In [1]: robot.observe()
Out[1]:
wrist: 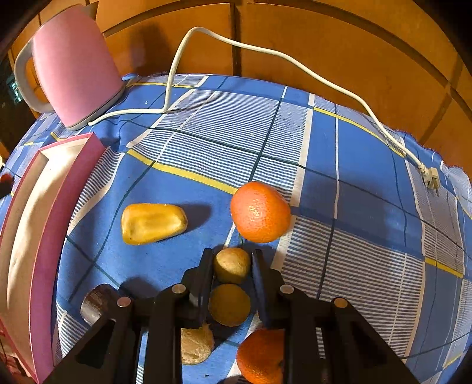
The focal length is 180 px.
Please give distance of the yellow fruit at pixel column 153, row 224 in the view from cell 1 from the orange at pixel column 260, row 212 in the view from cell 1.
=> Approximately 6.8 cm
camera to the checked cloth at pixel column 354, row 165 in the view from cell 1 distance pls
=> Approximately 15.8 cm
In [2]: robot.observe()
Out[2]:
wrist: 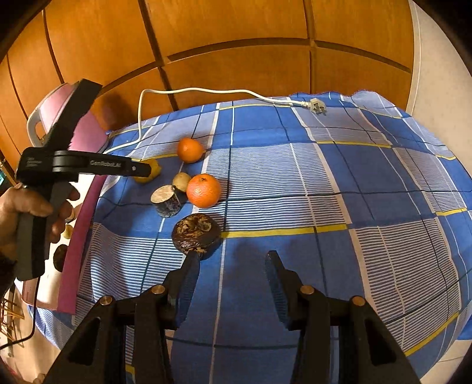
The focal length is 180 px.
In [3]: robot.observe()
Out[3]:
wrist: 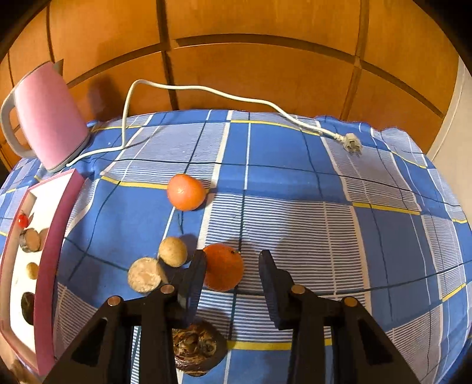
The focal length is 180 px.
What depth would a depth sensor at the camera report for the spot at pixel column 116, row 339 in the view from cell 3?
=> Approximately 4.1 cm
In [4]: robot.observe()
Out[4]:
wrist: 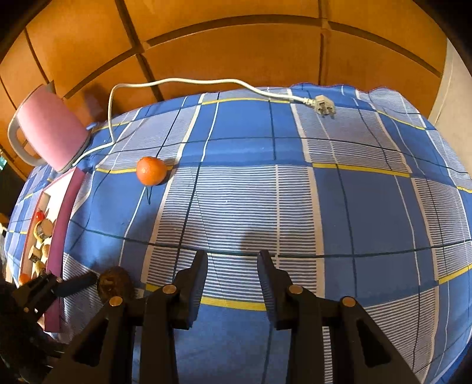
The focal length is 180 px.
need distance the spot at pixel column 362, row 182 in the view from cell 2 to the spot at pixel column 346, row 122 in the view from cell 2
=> Approximately 17.6 cm
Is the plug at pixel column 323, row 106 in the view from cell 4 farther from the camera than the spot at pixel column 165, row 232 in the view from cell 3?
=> Yes
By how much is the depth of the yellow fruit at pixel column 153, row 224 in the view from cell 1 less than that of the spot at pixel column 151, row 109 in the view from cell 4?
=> 22.8 cm
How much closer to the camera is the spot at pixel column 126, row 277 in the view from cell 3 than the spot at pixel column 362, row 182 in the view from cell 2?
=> 5.0 cm
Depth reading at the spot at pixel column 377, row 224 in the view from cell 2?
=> Approximately 15.5 cm
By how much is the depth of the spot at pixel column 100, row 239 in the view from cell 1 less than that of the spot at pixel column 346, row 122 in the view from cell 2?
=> 16.3 cm
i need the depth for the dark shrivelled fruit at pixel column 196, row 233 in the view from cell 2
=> Approximately 16.2 cm
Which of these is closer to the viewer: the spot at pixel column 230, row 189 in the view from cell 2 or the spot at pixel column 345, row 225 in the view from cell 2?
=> The spot at pixel column 345, row 225 in the view from cell 2
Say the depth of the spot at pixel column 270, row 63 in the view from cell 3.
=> Approximately 25.7 cm
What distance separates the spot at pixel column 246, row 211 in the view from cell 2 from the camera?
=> Approximately 19.8 cm
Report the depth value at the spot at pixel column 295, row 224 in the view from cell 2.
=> Approximately 17.8 cm
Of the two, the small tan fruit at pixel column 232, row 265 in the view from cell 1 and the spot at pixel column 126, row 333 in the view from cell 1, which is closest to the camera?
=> The spot at pixel column 126, row 333 in the view from cell 1
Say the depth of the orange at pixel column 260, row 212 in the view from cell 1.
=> Approximately 10.4 cm
